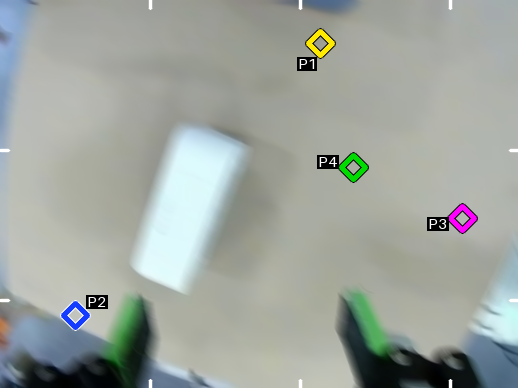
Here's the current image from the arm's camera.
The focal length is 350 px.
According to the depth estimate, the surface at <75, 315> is 0.382 m from the camera.
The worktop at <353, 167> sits 0.309 m from the camera.
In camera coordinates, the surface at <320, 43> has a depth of 0.291 m.
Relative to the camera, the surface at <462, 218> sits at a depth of 0.305 m.
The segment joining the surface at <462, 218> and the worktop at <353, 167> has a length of 0.127 m.
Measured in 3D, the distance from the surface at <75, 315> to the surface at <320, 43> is 0.422 m.
